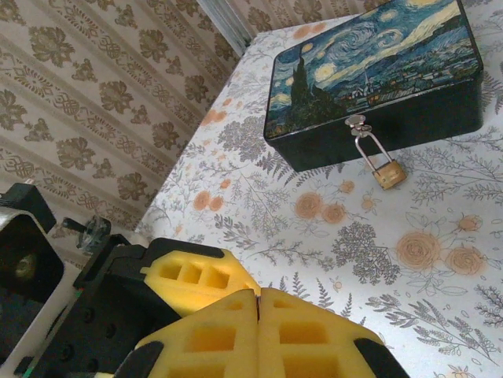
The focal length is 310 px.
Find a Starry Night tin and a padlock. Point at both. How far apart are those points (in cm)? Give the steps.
Starry Night tin: pixel (369, 63), depth ~ 36.4 cm
Padlock: pixel (388, 173), depth ~ 35.5 cm
Gap across the image ~ 13.3 cm
Depth gap = 36.4 - 35.5 = 0.9 cm
Distance = sqrt(gap across the image**2 + depth gap**2) = sqrt(13.3**2 + 0.9**2) = 13.3 cm
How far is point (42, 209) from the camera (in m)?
0.119
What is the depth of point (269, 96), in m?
0.446
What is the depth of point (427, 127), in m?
0.345
